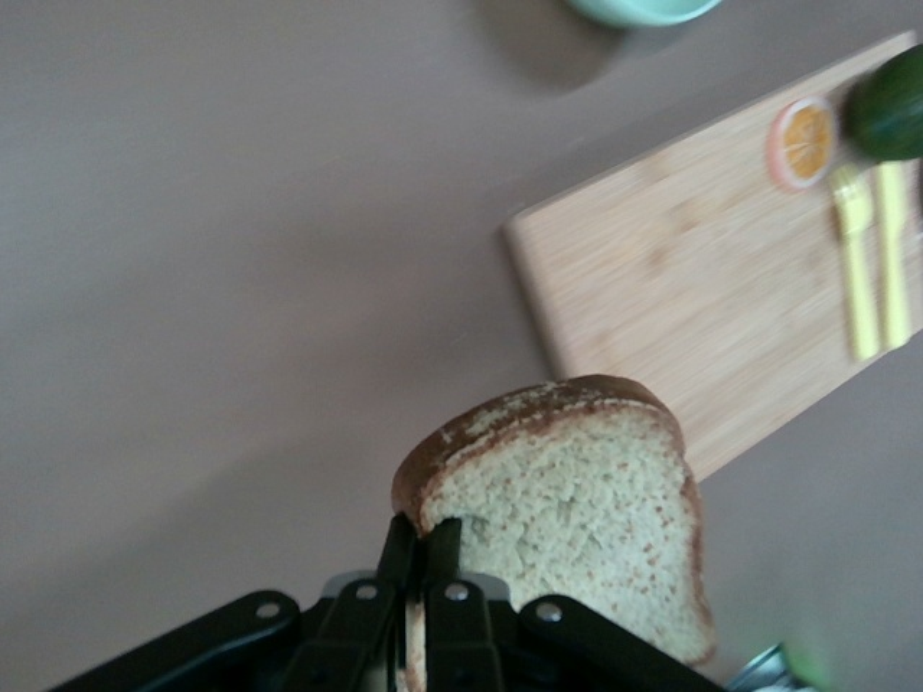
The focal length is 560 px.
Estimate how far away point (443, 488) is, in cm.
15.0
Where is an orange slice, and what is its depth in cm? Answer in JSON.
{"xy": [802, 136], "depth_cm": 36.7}
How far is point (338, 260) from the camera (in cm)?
29.3
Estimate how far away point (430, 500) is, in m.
0.149
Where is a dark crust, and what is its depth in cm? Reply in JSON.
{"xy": [594, 392], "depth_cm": 16.0}
